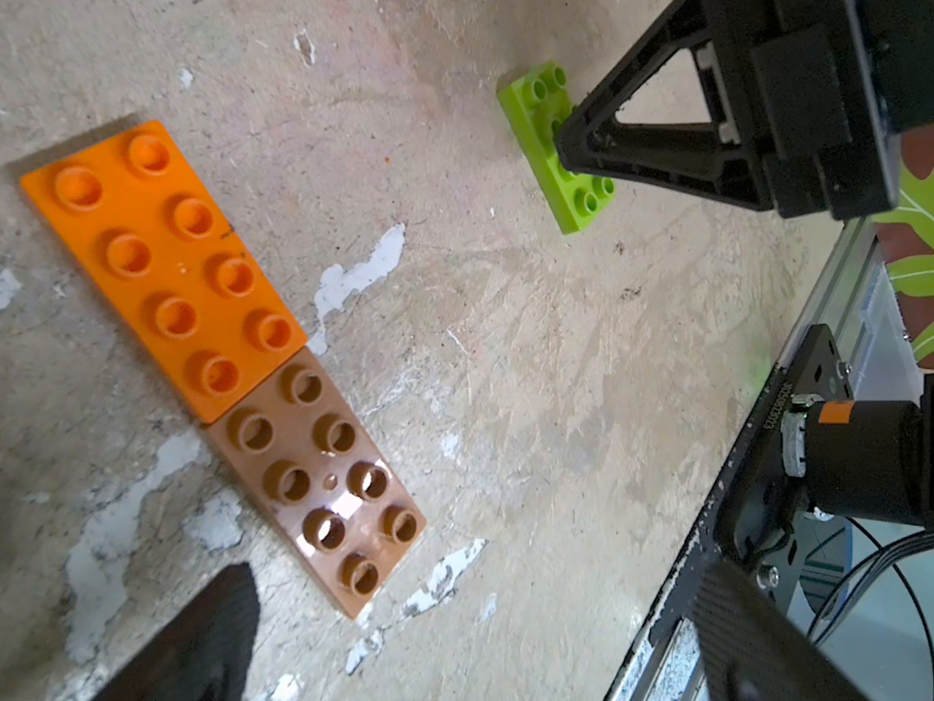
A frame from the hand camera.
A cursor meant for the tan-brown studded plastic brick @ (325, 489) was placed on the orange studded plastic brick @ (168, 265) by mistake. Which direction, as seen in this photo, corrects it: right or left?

right

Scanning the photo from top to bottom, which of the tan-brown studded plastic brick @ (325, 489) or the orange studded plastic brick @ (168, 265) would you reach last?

the tan-brown studded plastic brick

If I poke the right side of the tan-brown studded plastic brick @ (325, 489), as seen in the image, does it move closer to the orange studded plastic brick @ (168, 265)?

yes

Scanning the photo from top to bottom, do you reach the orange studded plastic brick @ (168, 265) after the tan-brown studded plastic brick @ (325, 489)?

no

